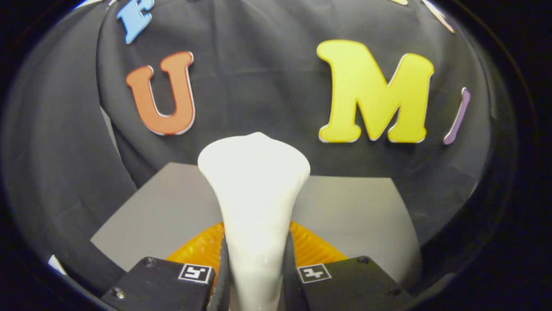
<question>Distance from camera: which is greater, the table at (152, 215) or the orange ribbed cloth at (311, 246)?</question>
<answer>The table</answer>
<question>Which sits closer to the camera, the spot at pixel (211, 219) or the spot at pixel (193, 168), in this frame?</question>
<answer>The spot at pixel (211, 219)</answer>
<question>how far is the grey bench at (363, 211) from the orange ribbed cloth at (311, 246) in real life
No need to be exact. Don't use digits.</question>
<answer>Sixteen centimetres</answer>
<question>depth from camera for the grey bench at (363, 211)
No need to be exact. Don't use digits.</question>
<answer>Twenty-two centimetres</answer>
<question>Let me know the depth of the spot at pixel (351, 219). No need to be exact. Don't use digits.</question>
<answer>Twenty-one centimetres</answer>
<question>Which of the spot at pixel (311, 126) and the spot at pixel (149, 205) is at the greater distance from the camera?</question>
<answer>The spot at pixel (311, 126)</answer>
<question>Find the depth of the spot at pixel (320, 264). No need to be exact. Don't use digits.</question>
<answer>Seven centimetres</answer>
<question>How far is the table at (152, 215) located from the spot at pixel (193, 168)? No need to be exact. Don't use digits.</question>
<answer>Fifteen centimetres</answer>
